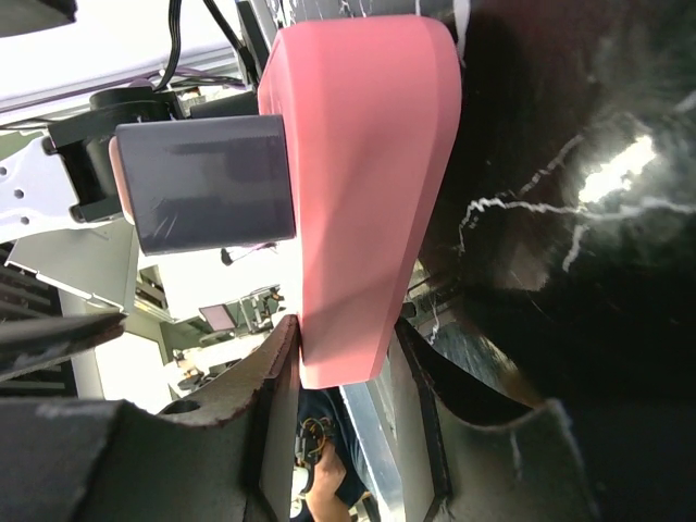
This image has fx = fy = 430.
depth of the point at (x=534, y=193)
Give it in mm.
76 millimeters

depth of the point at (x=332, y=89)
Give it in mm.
69 millimeters

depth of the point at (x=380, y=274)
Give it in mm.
105 millimeters

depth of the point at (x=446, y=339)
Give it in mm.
146 millimeters

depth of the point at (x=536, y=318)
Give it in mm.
88 millimeters

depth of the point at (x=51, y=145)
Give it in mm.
278 millimeters

